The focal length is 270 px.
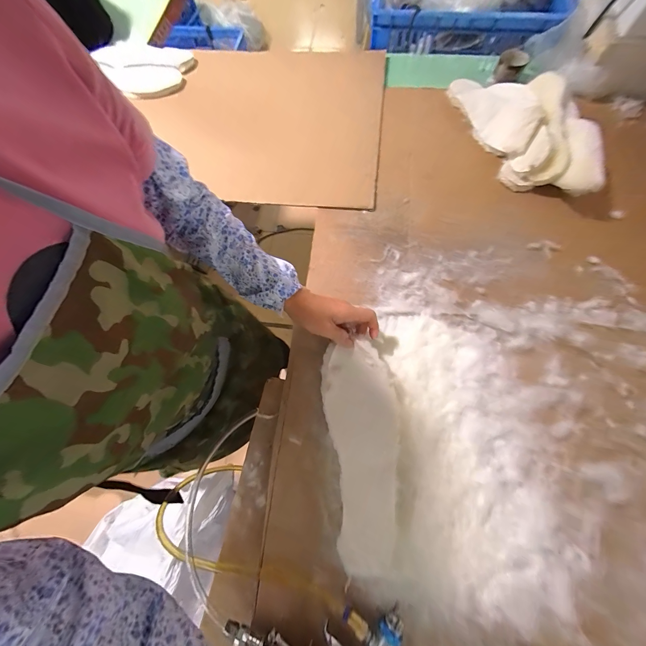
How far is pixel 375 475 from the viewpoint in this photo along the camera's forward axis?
1.168 ft

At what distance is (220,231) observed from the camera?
13.52 inches

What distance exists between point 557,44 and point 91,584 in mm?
1234

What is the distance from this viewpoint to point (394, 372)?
40.8 centimetres

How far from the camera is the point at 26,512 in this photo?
179 millimetres

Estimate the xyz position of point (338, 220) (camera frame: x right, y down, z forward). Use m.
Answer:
(0.033, -0.213, 0.564)

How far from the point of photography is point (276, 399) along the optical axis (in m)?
0.450

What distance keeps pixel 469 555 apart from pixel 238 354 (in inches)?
17.41

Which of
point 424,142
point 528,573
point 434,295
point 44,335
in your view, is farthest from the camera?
point 424,142

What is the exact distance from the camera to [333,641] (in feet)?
1.055

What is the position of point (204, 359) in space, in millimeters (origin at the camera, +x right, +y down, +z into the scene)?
(-144, 44, 333)

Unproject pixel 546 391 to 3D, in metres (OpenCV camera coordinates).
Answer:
(0.301, 0.092, 0.367)

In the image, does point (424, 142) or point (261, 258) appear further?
point (424, 142)

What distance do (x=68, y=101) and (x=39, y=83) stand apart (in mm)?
12

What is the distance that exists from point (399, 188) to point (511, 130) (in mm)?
227

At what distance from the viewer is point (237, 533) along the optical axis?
39.6 cm

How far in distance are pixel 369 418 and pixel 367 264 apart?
0.928ft

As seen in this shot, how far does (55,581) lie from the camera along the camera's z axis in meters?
0.240

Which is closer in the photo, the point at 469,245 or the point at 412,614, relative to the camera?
the point at 412,614

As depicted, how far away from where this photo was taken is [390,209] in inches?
21.78

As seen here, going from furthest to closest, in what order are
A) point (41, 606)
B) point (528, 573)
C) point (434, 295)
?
1. point (434, 295)
2. point (528, 573)
3. point (41, 606)

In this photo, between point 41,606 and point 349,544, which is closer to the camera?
point 41,606

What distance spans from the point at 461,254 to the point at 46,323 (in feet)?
1.844
